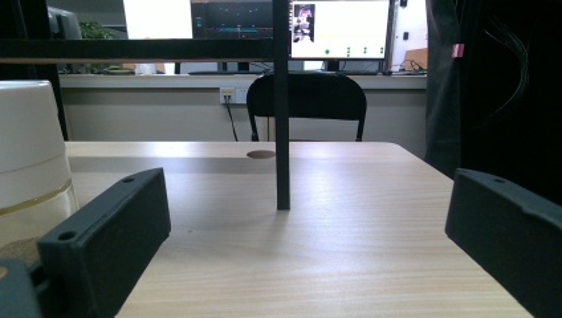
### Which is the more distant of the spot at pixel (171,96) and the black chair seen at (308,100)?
The spot at pixel (171,96)

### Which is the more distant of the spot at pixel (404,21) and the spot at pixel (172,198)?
The spot at pixel (404,21)

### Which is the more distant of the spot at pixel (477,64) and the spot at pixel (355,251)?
The spot at pixel (477,64)

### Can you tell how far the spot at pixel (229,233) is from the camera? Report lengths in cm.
24.3 cm

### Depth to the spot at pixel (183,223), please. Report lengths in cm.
26.0 cm

